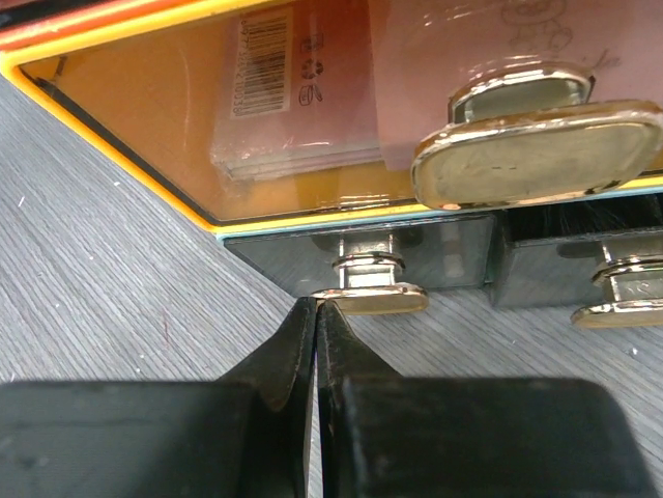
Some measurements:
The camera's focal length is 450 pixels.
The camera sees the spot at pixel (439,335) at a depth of 7.1 inches.
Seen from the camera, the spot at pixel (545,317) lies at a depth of 6.8 inches.
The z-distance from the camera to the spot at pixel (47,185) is 10.6 inches.
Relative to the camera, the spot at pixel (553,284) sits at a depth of 5.5 inches.
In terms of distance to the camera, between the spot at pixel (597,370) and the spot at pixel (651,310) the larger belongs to the spot at pixel (597,370).
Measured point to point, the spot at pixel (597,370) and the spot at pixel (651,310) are 2.3 inches apart.
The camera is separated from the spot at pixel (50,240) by 9.9 inches.
